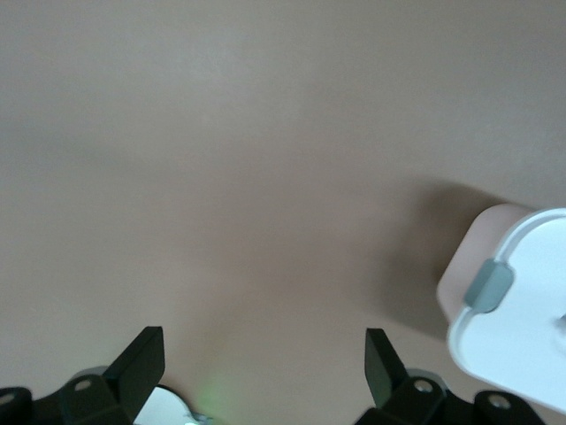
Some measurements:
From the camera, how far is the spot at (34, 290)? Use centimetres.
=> 65.0 centimetres, roughly.
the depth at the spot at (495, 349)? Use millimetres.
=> It's 425 millimetres away.
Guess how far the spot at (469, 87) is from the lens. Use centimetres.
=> I'd say 48.8 centimetres.
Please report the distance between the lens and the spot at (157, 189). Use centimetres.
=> I'd estimate 57.3 centimetres.
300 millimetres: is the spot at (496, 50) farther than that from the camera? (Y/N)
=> Y
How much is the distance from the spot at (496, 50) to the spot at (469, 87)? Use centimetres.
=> roughly 5.6 centimetres
